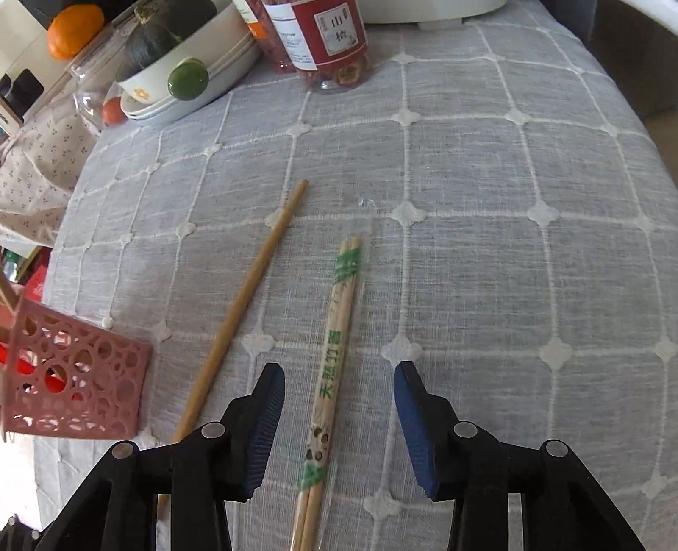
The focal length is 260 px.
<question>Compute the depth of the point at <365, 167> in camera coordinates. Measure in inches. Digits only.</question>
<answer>7</answer>
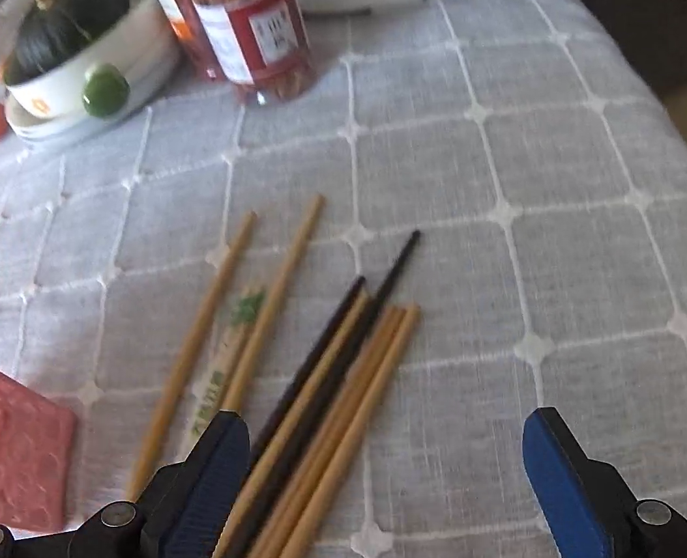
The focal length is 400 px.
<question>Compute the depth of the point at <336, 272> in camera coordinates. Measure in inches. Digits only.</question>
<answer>9</answer>
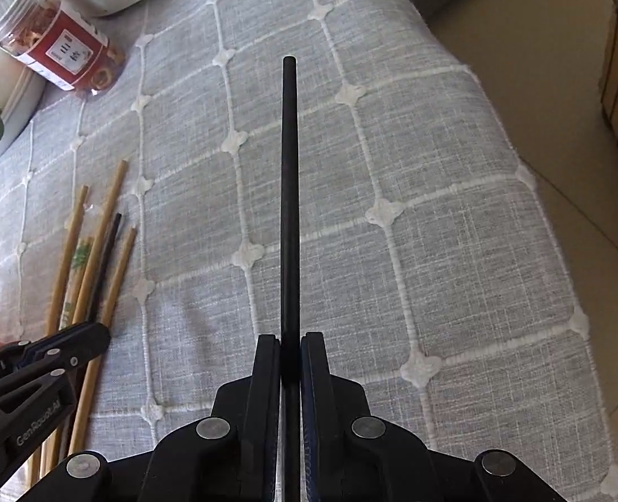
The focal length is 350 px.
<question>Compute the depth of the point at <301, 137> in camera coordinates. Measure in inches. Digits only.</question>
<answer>8</answer>
